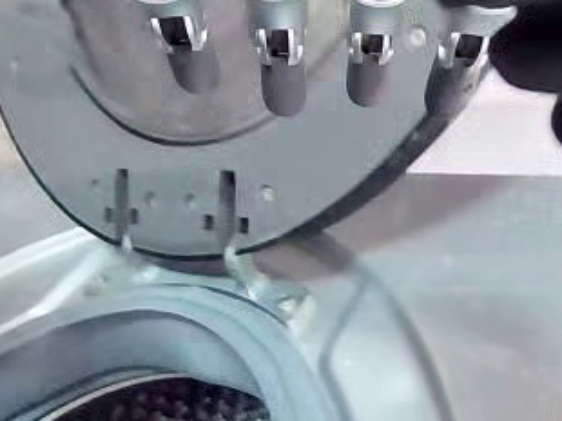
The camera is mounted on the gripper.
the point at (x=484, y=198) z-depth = 0.278 m
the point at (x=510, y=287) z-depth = 0.237 m
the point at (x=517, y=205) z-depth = 0.264 m
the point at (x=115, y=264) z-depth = 0.401 m
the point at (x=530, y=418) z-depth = 0.198 m
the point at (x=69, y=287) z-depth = 0.411 m
